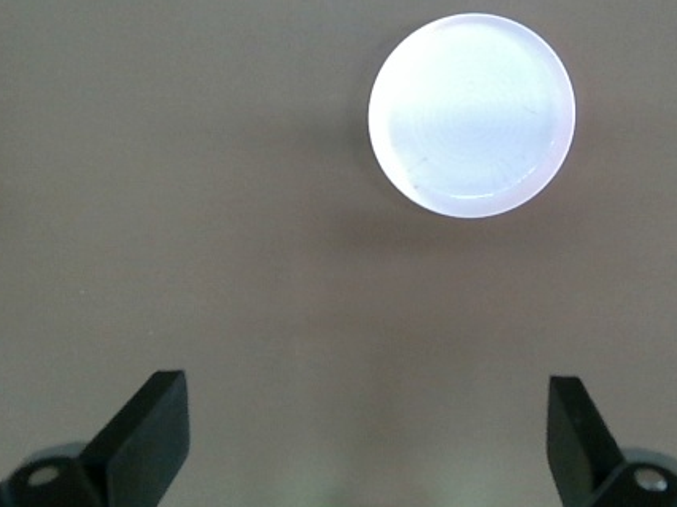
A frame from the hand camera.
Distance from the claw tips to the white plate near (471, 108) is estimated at 418mm.
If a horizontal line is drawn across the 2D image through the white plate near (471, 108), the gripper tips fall below it.
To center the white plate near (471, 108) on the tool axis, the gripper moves 67mm right and 65mm up.
